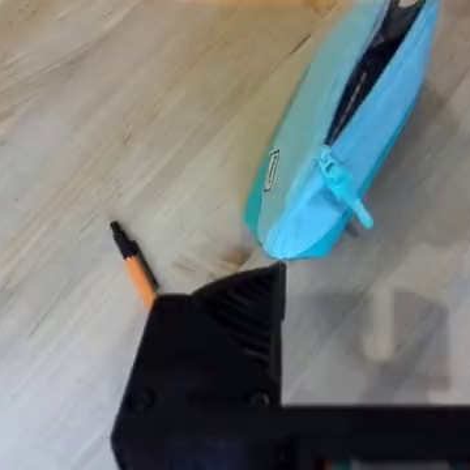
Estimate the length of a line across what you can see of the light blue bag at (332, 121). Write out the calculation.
Actual size ≈ 8.6 cm
Edges: (289, 106), (392, 142)
Apparent size = √((392 - 289)² + (142 - 106)²) = 109 px
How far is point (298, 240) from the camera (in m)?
0.35
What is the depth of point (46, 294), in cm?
37.7
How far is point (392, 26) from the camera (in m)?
0.35
